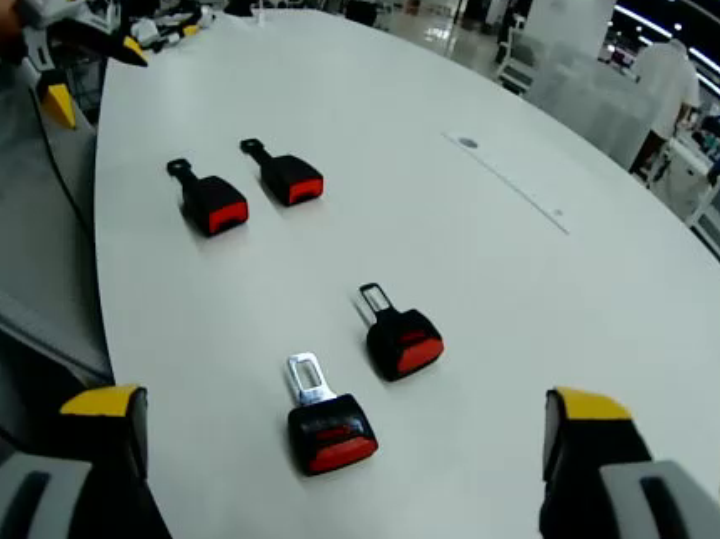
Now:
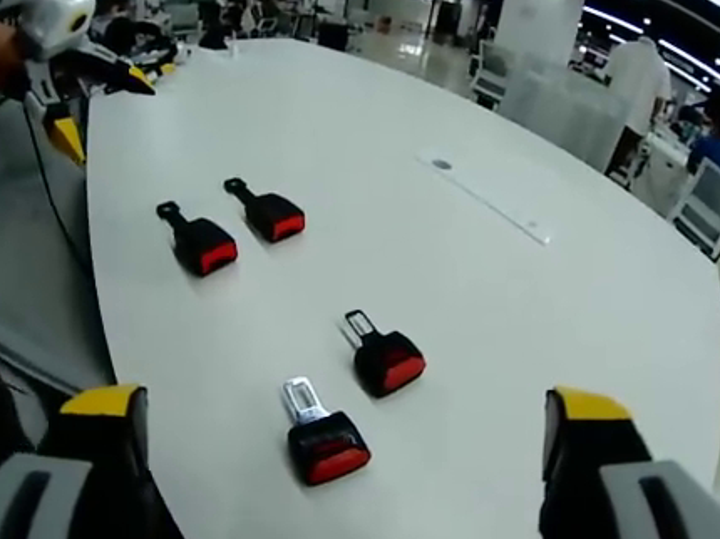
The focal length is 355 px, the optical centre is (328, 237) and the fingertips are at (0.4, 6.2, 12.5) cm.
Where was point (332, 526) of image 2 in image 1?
[331, 521]
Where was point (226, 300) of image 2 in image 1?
[233, 264]
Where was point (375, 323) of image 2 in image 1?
[392, 299]
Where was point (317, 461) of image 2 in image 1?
[319, 449]
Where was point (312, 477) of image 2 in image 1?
[312, 467]
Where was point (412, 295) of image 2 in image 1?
[431, 270]
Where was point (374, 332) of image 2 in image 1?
[390, 308]
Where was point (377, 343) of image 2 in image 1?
[393, 321]
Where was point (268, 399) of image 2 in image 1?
[270, 375]
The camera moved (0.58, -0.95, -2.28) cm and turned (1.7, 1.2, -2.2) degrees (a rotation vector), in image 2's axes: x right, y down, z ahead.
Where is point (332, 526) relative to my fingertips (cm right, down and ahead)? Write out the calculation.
In image 1: (331, 521)
Lens distortion: too large to triangulate
Depth by eye ~ 18.7 cm
Right of the camera ~ 0.3 cm
Down from the camera ~ 20.2 cm
Offset = (right, down, depth) - fingertips = (0.3, 20.2, 18.7) - (0.4, 6.2, 12.5) = (-0.1, 14.0, 6.2) cm
Between the fingers? no
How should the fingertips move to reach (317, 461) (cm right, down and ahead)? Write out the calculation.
In image 1: (319, 449)
Lens distortion: too large to triangulate
Depth by eye ~ 20.7 cm
Right of the camera ~ -0.7 cm
Down from the camera ~ 15.3 cm
Offset = (right, down, depth) - fingertips = (-0.7, 15.3, 20.7) - (0.4, 6.2, 12.5) = (-1.1, 9.1, 8.2) cm
Between the fingers? no
